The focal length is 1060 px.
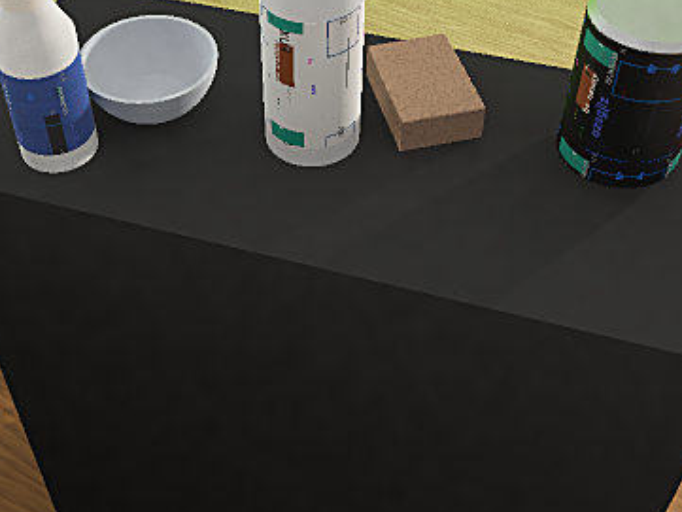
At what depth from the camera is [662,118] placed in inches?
24.58

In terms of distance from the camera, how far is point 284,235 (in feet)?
2.103

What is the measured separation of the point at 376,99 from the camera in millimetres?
726

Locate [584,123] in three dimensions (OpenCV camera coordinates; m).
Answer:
(0.144, -0.078, 0.646)

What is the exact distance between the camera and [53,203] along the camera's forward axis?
656mm

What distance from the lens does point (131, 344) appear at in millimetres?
749

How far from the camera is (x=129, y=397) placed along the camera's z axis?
2.643 feet

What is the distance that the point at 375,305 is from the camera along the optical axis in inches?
24.97

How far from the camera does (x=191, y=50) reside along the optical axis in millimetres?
726

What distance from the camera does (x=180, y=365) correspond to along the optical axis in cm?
74.9
